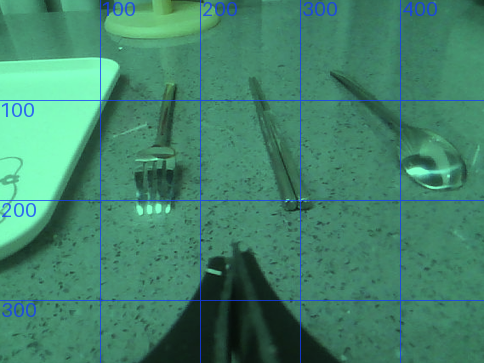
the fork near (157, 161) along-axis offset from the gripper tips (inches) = 5.1
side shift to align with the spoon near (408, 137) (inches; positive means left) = -4.5
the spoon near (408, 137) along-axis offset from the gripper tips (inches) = 6.5
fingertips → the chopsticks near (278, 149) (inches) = 6.4
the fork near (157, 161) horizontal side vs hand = left
